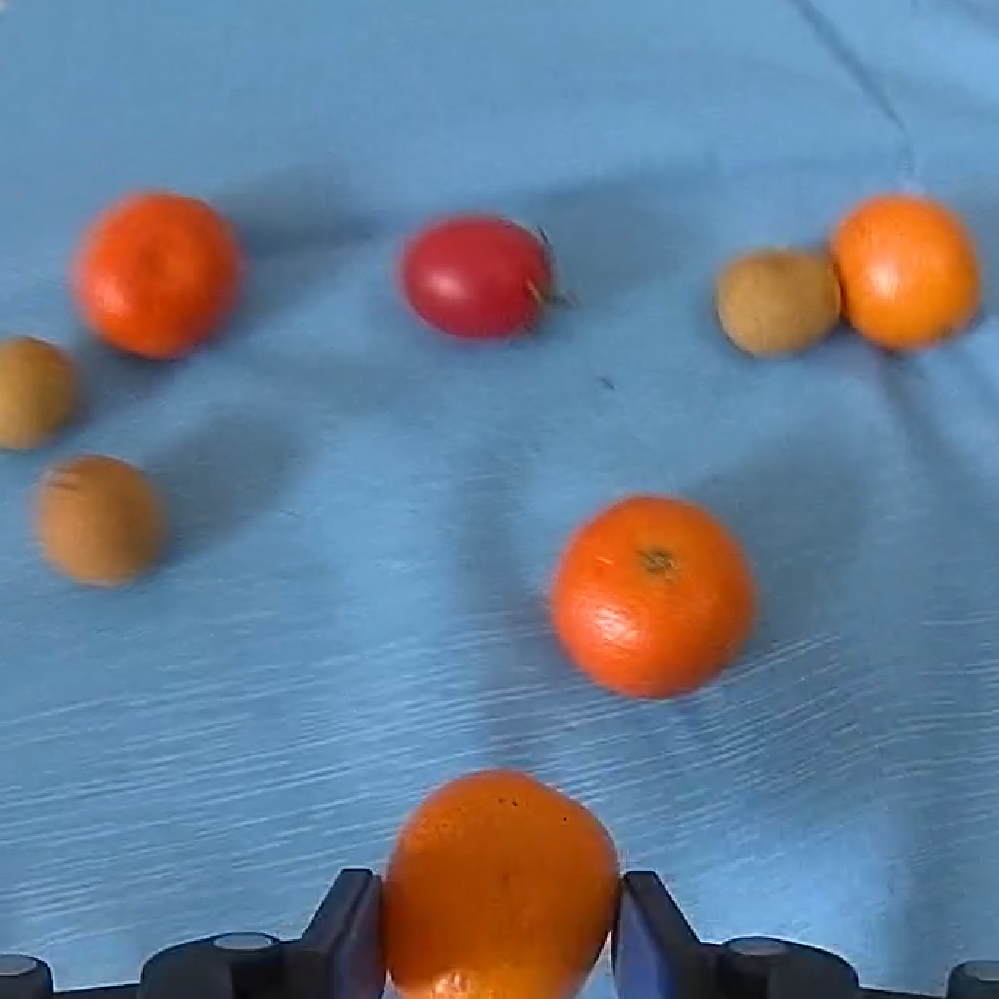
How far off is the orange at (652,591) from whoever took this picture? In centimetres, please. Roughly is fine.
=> 19 centimetres.
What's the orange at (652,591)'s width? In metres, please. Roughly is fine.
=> 0.04 metres.
